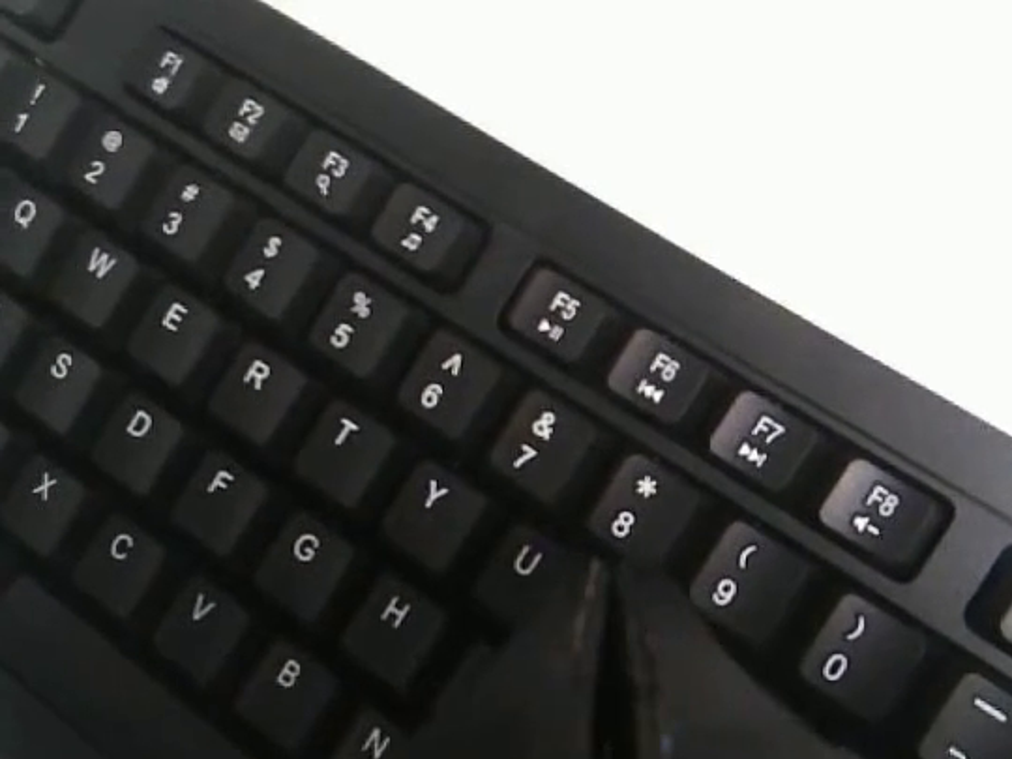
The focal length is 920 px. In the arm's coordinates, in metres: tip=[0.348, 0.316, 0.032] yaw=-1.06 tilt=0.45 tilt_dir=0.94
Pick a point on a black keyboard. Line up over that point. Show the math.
Black keyboard: at (340, 366)
Going straight down, the gripper lands at: (633, 640)
Gap right in the picture ≈ -0.052 m
Gap up in the picture ≈ 0.043 m
Picture right, in the arm's axes = (cos(yaw), sin(yaw)) = (cos(-1.06), sin(-1.06)) = (0.489, -0.872)
Picture up, in the arm's axes = (-sin(yaw), cos(yaw)) = (0.872, 0.489)
Move = gap right × picture right + gap up × picture up = -0.052 × (0.489, -0.872) + 0.043 × (0.872, 0.489) = (0.012, 0.066) m
New position = tip + move = (0.348, 0.316) + (0.012, 0.066) = (0.360, 0.382) m
Distance to move = √(0.012² + 0.066²) = 0.067 m
Lined up to begin with (within 0.02 m)? 0.067 ≥ 0.02, so no
